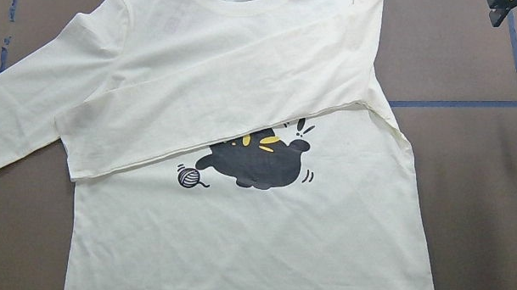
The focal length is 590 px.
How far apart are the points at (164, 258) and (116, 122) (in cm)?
21.3
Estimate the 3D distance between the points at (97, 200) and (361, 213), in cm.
37.3
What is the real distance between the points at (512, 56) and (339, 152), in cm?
32.5
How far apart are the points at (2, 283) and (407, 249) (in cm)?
54.9
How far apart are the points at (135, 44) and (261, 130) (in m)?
0.247
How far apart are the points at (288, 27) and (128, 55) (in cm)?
25.3
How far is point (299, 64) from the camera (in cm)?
91.9
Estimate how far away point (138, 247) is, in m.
0.818
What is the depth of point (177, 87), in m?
0.898
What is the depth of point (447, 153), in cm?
87.1
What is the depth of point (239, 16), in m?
0.943
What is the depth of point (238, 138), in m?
0.875
